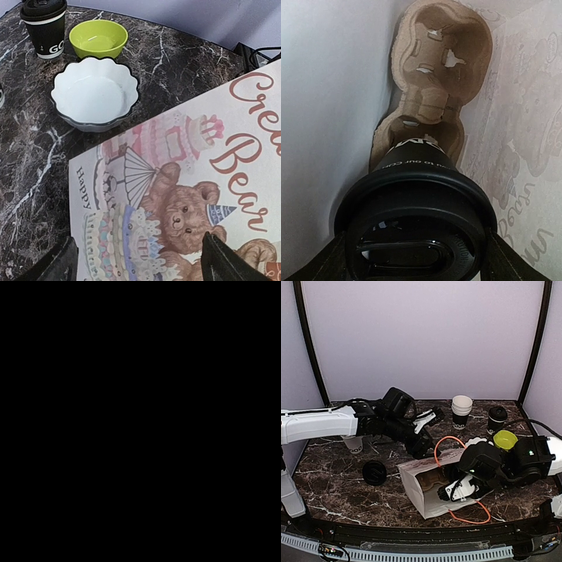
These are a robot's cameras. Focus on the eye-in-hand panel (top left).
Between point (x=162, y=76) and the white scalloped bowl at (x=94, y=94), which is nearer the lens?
That's the white scalloped bowl at (x=94, y=94).

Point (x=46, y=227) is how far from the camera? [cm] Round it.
It's about 23 centimeters away.

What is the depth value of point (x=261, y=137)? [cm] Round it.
Close to 12 centimeters.

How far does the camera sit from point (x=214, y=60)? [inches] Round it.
Point (x=214, y=60) sits about 18 inches away.

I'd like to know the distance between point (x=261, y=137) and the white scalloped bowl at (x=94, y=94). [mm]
About 272 millimeters, straight-line.

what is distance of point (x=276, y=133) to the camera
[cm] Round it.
Estimated at 12 centimeters.

